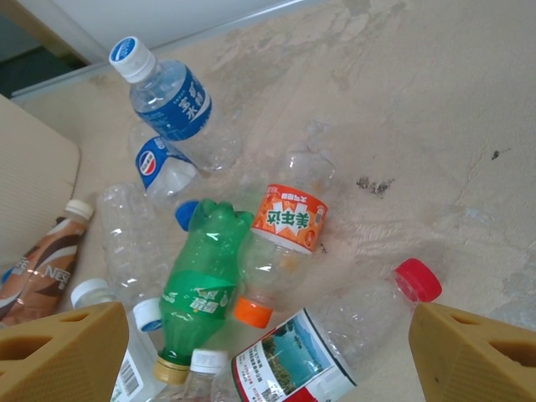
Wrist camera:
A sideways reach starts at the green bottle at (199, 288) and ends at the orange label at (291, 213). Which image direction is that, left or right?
Right

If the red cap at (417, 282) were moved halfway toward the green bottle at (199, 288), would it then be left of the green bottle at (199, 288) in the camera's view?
No

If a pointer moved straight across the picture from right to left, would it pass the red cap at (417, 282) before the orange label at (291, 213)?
Yes

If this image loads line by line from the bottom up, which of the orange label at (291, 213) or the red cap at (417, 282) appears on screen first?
The red cap

